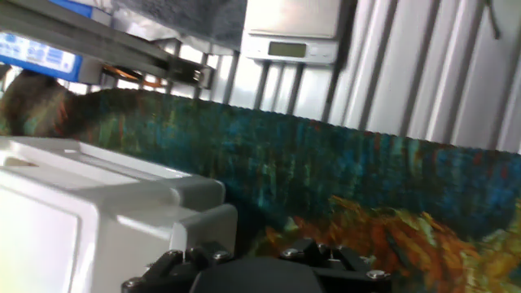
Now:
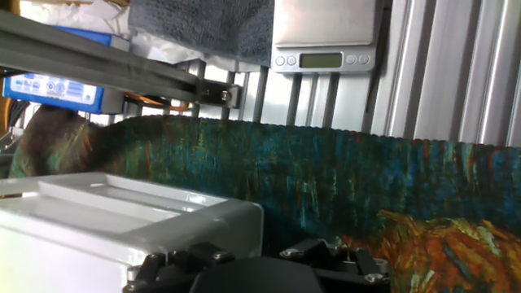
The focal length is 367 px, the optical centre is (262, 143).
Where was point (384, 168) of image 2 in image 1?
[338, 156]
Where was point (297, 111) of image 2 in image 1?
[264, 96]
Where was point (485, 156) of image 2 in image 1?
[430, 153]
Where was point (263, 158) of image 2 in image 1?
[229, 139]
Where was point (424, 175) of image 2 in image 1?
[373, 166]
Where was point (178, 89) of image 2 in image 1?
[153, 66]
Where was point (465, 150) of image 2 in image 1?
[412, 146]
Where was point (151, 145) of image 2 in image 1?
[124, 117]
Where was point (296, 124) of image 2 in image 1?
[262, 108]
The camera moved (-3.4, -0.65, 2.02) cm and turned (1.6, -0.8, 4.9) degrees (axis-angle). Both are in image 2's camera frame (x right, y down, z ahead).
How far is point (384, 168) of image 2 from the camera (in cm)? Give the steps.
Match in image 1: (338, 156)
Lens distortion: small
Corrected for the turn = (338, 156) rotated by (-1.6, 0.8, -4.9) degrees = (345, 160)
Shift in x = 345 - 384 = -39 px
Pixels from centre = 345 - 262 = 83 px
Depth = (focal length × move right - pixels from centre × move ahead) / shift = (367 × (-3.4) - 83 × 2.02) / (-39) = (-1247.8 - 167.66) / (-39) = -1415.46 / (-39) = 36.3 cm
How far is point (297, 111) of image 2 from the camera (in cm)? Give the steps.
Match in image 1: (264, 96)
Lens distortion: small
Corrected for the turn = (264, 96) rotated by (-1.6, 0.8, -4.9) degrees = (266, 106)
Shift in x = 266 - 297 = -31 px
Pixels from centre = 266 - 262 = 4 px
Depth = (focal length × move right - pixels from centre × move ahead) / shift = (367 × (-3.4) - 4 × 2.02) / (-31) = (-1247.8 - 8.08) / (-31) = -1255.88 / (-31) = 40.5 cm
